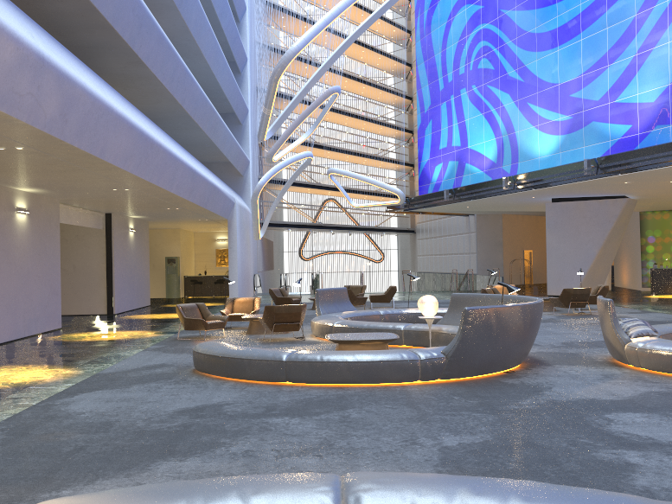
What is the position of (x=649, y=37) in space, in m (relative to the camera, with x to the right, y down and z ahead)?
(9.81, -6.73, 24.55)

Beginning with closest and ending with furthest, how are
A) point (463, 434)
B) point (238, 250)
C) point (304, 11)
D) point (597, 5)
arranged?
point (463, 434), point (597, 5), point (238, 250), point (304, 11)

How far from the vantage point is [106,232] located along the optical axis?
25.5m

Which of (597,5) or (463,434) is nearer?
(463,434)

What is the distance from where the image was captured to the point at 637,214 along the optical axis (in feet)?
120

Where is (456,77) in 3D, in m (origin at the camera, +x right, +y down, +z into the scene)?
(5.69, -8.30, 36.74)

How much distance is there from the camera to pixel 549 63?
29.6 metres

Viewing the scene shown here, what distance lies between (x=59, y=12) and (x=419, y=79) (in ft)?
90.9

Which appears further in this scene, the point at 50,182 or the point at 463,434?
the point at 50,182

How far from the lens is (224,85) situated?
99.3 ft

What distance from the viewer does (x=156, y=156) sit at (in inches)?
641

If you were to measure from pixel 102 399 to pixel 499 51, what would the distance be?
27.7 metres

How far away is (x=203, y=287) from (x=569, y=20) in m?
20.6

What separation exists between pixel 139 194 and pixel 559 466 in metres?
15.5

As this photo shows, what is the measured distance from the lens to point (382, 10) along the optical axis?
26.8 metres

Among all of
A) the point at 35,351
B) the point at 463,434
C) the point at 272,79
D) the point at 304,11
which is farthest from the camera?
the point at 304,11

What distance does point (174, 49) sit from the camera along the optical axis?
1810 centimetres

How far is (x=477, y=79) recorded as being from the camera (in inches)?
1370

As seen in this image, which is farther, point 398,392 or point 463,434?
point 398,392

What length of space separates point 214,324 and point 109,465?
10316 millimetres

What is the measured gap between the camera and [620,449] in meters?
6.51

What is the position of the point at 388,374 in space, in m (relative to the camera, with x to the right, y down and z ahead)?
(0.67, 1.58, 9.88)

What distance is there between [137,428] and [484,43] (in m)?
30.0
